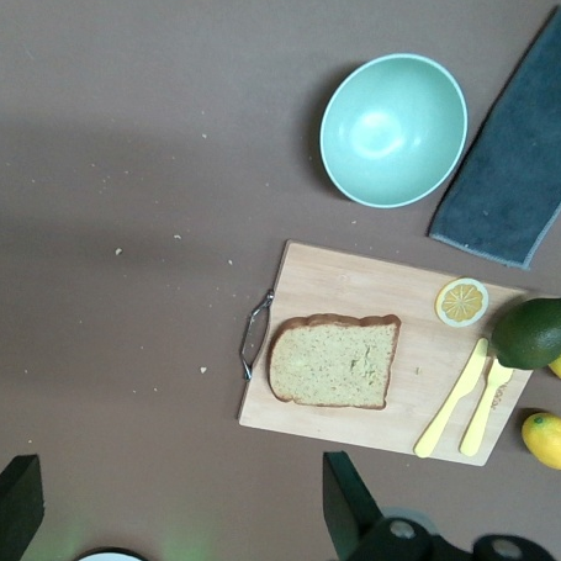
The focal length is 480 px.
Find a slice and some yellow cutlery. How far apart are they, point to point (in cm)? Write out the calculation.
Slice: at (331, 359), depth: about 53.1 cm
Yellow cutlery: at (465, 384), depth: about 56.2 cm
Offset across the image: about 17.1 cm
Depth offset = 56.2 - 53.1 = 3.1 cm
Straight-line distance = sqrt(offset across the image^2 + depth offset^2) = sqrt(17.1^2 + 3.1^2) = 17.4 cm
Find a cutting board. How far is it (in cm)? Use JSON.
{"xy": [319, 279], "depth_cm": 51.6}
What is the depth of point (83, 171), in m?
0.485
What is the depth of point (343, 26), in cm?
44.1
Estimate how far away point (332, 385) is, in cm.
54.2
